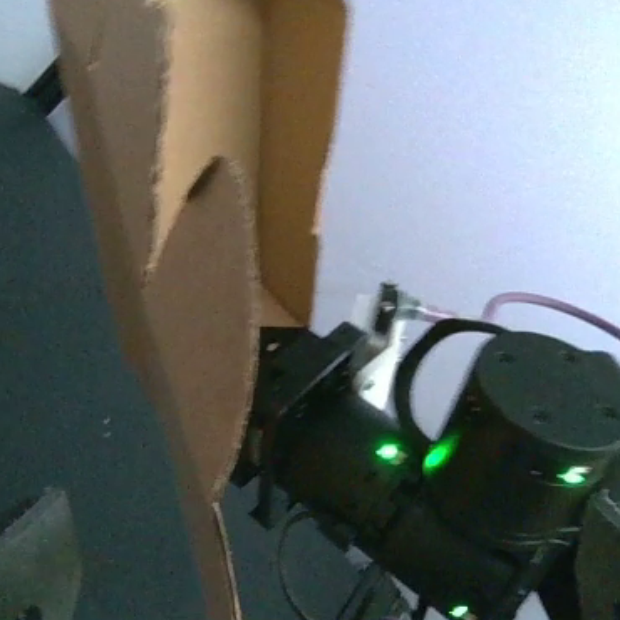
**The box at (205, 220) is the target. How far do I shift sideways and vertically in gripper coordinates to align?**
0.8 inches left; 1.5 inches up

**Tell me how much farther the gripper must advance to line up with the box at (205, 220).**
1.1 inches

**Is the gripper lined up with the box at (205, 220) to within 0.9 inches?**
no

